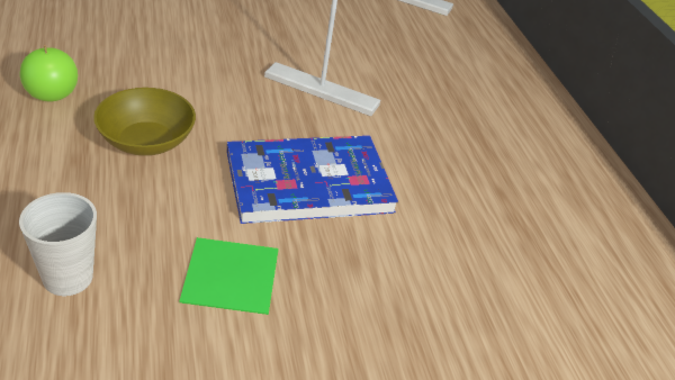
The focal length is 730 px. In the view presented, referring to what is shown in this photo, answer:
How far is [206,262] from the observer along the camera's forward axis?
73.6cm

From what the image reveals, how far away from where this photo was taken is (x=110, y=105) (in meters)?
0.864

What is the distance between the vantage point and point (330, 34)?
93.0 centimetres

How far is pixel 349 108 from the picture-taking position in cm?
97.3

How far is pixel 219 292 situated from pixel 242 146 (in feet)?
0.690

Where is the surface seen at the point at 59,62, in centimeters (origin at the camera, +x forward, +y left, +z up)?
(86.4, 33.5, 15.4)

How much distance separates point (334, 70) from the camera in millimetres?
1038

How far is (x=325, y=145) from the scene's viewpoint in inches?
34.60

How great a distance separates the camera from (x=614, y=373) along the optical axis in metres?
0.708

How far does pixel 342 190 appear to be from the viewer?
0.822m

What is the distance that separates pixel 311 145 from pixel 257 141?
65 millimetres

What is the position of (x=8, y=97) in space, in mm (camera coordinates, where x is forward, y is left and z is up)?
(893, 410, 116)

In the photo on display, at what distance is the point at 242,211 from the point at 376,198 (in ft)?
0.499

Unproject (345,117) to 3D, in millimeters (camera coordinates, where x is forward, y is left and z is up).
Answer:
(957, -11, 95)

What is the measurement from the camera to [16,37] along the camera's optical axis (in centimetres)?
99.2
